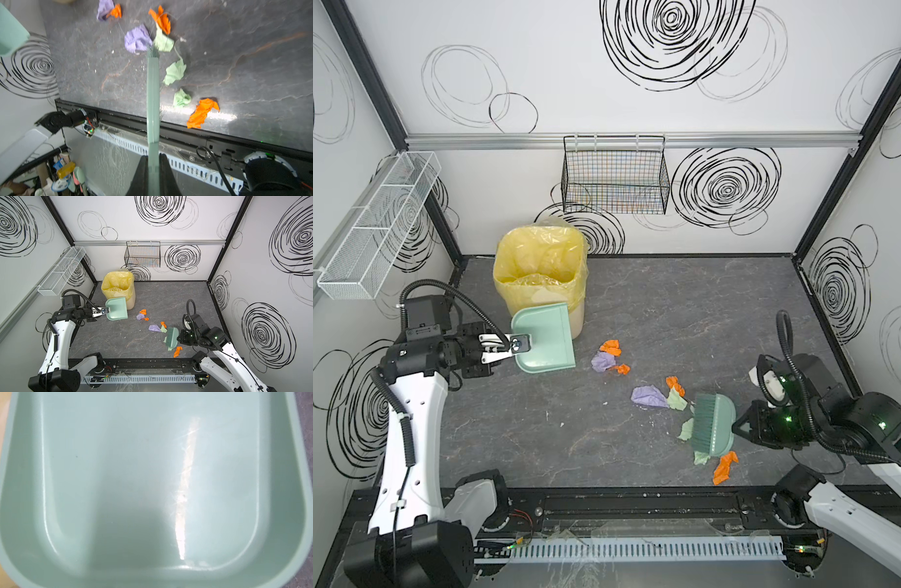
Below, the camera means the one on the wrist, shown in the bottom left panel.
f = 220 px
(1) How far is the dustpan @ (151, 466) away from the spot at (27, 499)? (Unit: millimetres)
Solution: Looks like 68 millimetres.
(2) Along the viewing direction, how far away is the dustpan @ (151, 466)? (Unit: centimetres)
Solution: It's roughly 12 centimetres from the lens.
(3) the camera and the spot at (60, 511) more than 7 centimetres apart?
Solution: yes
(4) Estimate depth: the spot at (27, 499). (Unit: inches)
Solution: The camera is 4 inches from the spot at (27, 499).
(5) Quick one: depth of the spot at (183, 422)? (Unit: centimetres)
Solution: I'd estimate 13 centimetres.
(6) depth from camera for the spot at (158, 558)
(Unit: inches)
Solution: It's 5 inches away.
